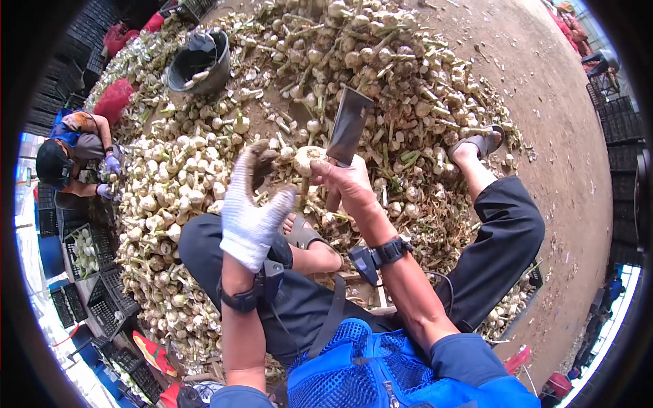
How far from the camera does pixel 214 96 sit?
69.6 centimetres

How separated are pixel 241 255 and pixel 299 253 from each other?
0.30 metres

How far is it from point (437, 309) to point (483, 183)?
36.1 cm

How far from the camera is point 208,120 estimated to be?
70.1 cm

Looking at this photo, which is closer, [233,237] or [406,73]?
[233,237]

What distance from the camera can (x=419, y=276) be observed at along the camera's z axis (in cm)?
32.8

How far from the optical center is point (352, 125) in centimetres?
31.2

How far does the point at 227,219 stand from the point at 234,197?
2.7cm

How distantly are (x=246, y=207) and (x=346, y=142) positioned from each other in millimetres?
195

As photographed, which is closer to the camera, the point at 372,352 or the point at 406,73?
the point at 372,352

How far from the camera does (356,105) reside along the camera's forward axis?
29.2 cm

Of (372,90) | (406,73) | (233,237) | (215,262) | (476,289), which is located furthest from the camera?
(372,90)

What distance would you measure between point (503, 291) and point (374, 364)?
274 mm

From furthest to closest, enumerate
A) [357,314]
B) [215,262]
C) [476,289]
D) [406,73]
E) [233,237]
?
1. [406,73]
2. [357,314]
3. [476,289]
4. [215,262]
5. [233,237]

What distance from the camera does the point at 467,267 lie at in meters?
0.34

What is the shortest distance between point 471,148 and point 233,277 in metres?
0.76

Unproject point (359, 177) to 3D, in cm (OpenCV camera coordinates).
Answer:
(4.2, -4.5, 35.0)

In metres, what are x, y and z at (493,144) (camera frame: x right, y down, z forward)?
(0.586, -0.218, 0.582)

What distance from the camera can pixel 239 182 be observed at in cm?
22.5

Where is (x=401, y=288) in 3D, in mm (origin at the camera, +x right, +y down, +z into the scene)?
(117, 149, 333)

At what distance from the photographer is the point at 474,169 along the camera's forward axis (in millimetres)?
521

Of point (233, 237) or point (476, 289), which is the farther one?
point (476, 289)

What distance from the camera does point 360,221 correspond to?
0.36 meters
